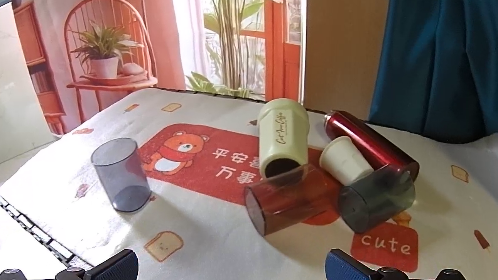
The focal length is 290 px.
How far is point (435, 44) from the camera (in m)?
0.366
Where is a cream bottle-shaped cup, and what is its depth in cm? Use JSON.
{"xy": [282, 118], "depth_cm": 41.8}
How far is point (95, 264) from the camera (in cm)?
32.2
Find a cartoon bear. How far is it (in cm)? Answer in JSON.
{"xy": [175, 155], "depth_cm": 49.3}
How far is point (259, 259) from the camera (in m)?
0.323
